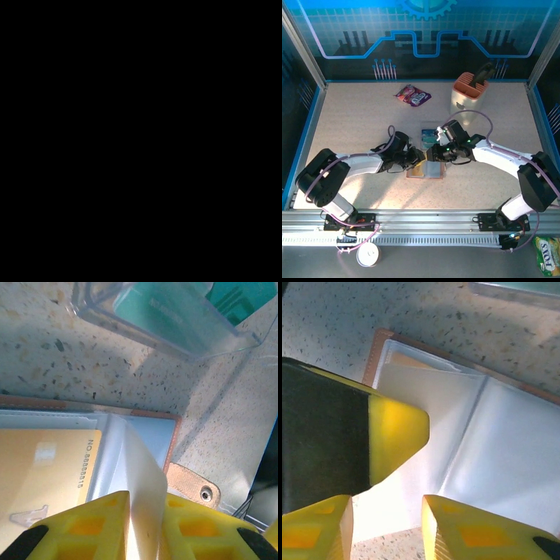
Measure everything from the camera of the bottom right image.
fingers to the card holder @ (524,445) how far
Measure in meters. A rough figure will do.
0.09 metres
